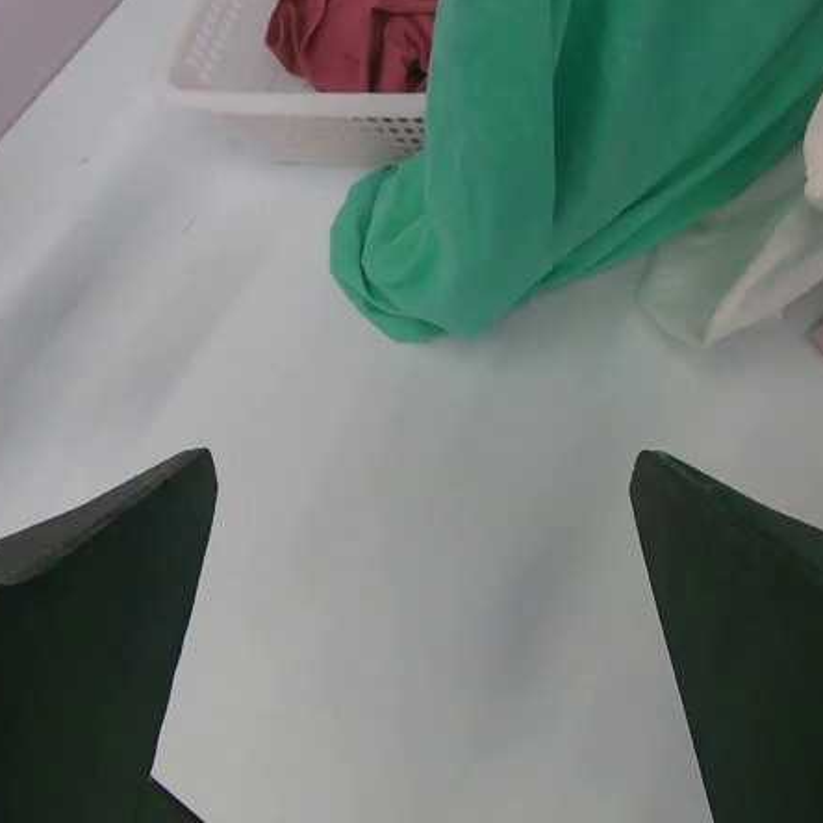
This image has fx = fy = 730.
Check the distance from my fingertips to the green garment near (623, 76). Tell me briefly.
The Euclidean distance from the gripper fingertips to the green garment near (623, 76) is 17.6 cm.
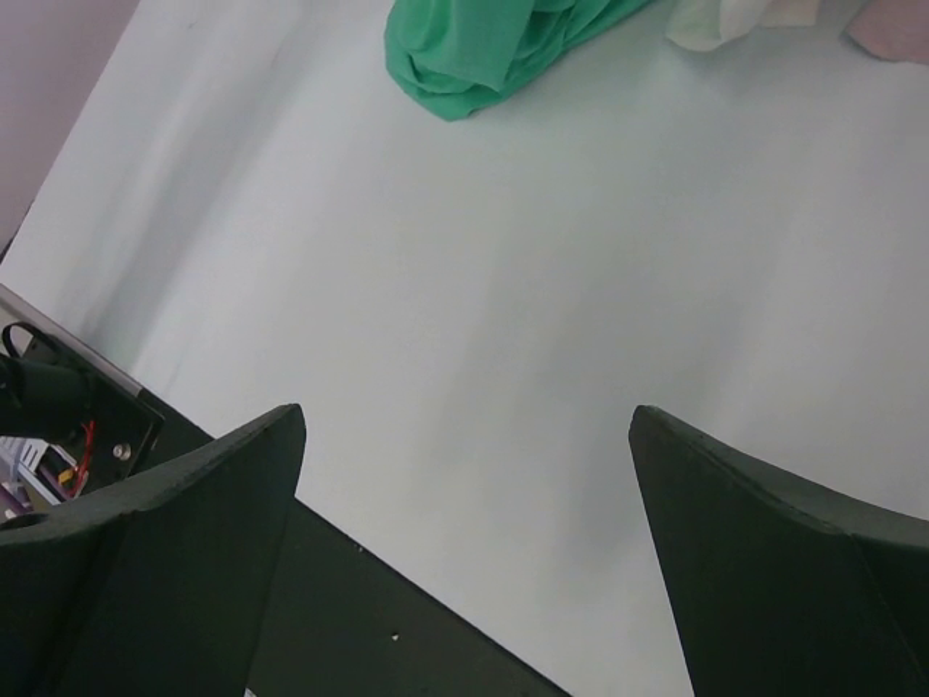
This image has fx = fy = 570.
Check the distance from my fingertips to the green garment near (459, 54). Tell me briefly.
The Euclidean distance from the gripper fingertips to the green garment near (459, 54) is 24.5 cm.
